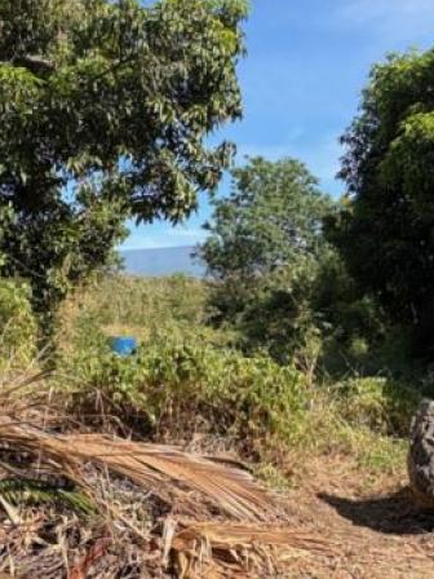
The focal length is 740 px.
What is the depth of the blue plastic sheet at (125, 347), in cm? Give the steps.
Edges: (110, 345), (138, 345)
Physical size ≈ 28.5 cm
Size in pixels = 138 - 110 = 28 px
Depth = focal length * physical size / size in pixels = 740 * 28.5 / 28 = 753.2 cm
